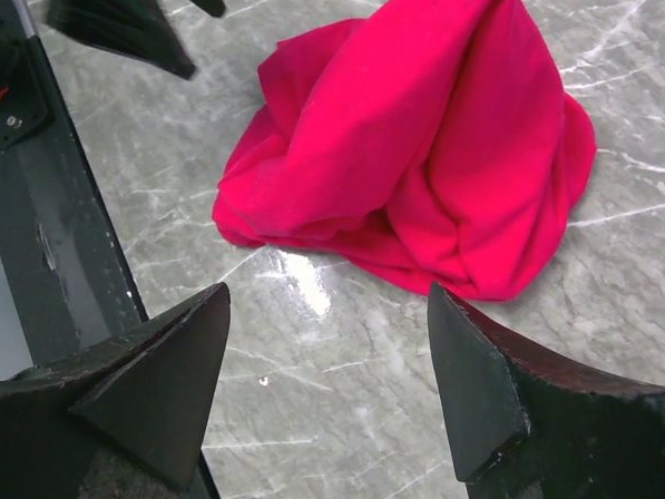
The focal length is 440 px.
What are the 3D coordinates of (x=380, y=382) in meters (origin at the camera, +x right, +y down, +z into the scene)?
(0.035, 0.096, 0.318)

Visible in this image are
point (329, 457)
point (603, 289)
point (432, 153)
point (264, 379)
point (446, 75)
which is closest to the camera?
point (446, 75)

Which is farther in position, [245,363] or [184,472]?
[245,363]

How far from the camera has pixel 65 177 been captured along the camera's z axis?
1.426ft

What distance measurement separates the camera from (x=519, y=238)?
26.5 cm

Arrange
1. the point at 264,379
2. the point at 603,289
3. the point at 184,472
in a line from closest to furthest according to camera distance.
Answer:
the point at 184,472 → the point at 603,289 → the point at 264,379

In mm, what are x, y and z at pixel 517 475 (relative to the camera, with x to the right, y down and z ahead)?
(31, 37, 72)

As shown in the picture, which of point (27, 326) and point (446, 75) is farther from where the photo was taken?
point (27, 326)

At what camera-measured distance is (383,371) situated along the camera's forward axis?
318mm

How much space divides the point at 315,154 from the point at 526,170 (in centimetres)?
12.4

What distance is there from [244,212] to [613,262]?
0.801ft

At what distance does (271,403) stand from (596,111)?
32.2 cm

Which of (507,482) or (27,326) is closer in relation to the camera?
(507,482)

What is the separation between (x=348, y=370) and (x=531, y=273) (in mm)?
146

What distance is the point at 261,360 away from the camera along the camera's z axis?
0.35m

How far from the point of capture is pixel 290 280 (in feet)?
1.15

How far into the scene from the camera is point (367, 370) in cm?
32.2

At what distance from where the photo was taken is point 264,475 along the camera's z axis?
33.2cm

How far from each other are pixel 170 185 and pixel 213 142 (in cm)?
5.5

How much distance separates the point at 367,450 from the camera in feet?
1.03

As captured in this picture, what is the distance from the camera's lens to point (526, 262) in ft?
0.90

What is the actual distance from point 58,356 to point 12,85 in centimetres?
29.8

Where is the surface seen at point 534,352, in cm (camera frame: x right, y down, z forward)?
(4.0, 2.1, 8.7)
